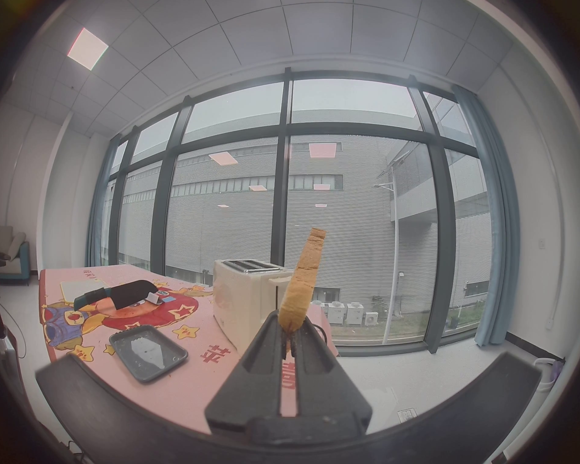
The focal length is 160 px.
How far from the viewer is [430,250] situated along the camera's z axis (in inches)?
41.61

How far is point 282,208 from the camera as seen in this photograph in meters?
1.241

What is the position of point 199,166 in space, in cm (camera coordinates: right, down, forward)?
(-102.2, -74.2, 156.7)

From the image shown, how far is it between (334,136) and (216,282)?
147.3 cm

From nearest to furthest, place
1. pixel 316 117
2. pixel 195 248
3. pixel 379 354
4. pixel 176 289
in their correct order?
pixel 176 289
pixel 379 354
pixel 316 117
pixel 195 248

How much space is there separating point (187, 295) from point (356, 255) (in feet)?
3.755

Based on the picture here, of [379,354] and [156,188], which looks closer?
[379,354]

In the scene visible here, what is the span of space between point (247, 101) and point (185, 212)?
4.839 ft

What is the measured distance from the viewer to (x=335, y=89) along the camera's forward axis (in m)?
1.261

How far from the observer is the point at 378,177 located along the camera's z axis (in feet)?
3.848

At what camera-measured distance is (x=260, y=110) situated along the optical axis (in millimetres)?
1433

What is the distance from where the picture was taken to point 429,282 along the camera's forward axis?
104.8cm

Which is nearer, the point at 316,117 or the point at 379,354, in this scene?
the point at 379,354

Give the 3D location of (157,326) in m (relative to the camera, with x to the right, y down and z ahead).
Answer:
(-0.313, 0.224, 0.271)

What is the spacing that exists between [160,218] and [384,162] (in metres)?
2.413

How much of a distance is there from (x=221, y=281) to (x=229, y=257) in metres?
1.169

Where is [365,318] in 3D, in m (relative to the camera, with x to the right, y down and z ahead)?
(0.638, 0.730, 1.152)

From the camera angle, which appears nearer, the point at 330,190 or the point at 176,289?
the point at 176,289

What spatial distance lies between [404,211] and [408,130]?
2.551 ft

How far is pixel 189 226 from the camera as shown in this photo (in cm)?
153.8

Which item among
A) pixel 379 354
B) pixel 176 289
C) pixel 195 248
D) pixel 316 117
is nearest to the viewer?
pixel 176 289

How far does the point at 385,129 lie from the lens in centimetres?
112.4

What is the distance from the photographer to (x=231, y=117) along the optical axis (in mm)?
1508
